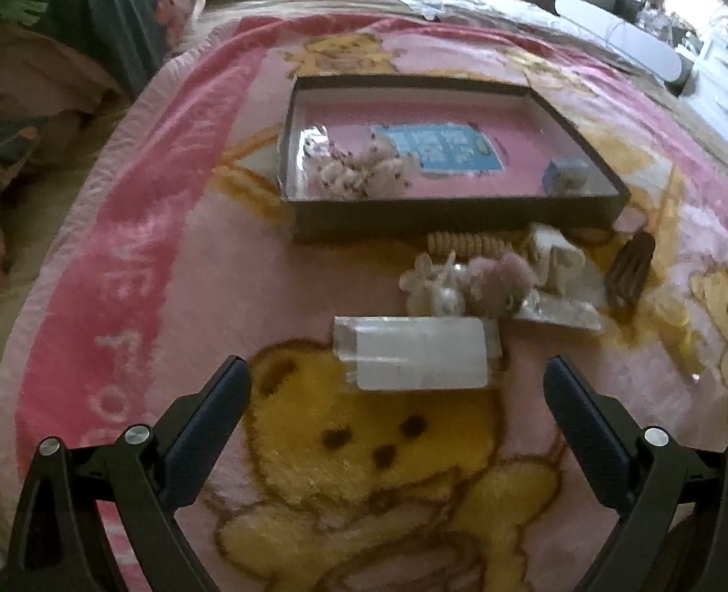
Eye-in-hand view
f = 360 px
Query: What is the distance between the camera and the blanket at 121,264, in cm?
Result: approximately 23.7 cm
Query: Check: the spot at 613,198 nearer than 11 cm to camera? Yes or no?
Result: no
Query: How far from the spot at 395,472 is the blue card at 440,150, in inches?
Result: approximately 11.2 in
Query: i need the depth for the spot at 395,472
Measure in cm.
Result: approximately 16.5 cm
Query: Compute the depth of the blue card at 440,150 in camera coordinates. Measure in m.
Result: approximately 0.322 m
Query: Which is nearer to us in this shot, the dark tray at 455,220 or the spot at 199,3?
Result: the dark tray at 455,220
